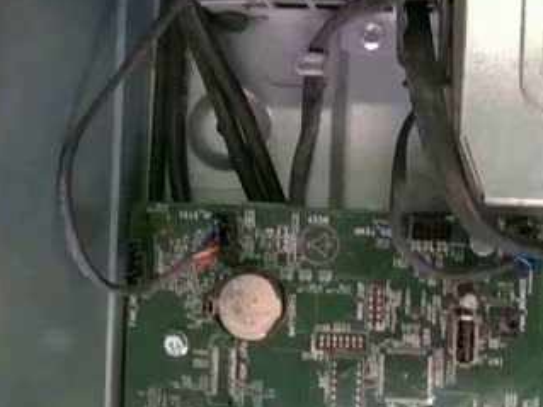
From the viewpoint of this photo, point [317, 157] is 225mm away.
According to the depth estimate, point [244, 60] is 230mm from the camera.
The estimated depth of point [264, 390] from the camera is 217mm.
